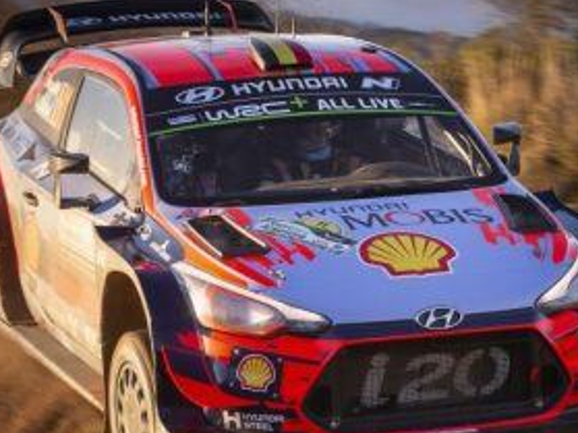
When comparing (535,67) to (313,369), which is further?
(535,67)

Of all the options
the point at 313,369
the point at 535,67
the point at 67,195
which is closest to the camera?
the point at 313,369

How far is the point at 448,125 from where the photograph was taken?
8861 mm

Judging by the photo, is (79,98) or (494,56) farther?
(494,56)

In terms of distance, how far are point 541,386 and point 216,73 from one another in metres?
2.30

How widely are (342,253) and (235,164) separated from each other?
1.07 meters

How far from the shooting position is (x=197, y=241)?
7.71m

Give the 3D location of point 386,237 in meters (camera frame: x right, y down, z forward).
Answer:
(0.39, 0.08, 7.65)

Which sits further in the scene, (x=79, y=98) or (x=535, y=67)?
(x=535, y=67)

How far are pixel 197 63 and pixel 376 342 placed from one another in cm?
224

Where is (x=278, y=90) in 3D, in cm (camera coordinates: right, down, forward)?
(-5, -57, 871)

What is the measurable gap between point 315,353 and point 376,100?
74.4 inches

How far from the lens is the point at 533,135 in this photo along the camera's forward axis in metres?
16.0

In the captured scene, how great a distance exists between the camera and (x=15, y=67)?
422 inches

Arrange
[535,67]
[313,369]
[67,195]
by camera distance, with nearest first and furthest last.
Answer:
[313,369] < [67,195] < [535,67]

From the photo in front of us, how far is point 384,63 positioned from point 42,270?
1.91m

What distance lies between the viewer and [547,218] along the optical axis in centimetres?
812

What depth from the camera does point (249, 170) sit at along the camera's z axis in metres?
8.39

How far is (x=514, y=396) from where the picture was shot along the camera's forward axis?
746 centimetres

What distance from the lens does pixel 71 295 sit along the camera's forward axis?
8.80m

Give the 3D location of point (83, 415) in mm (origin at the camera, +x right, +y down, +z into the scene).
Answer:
(-961, 932, 9219)

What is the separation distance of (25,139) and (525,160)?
6644mm

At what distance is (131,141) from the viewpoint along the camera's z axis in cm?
858
